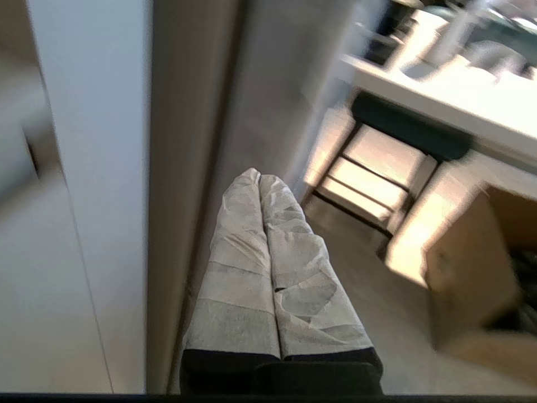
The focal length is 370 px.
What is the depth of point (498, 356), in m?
1.099
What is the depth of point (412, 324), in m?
1.331
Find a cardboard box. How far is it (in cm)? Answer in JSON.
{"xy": [469, 258], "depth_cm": 122.9}
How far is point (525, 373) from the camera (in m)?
1.108
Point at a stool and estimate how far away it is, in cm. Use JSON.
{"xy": [431, 136], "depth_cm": 116.0}
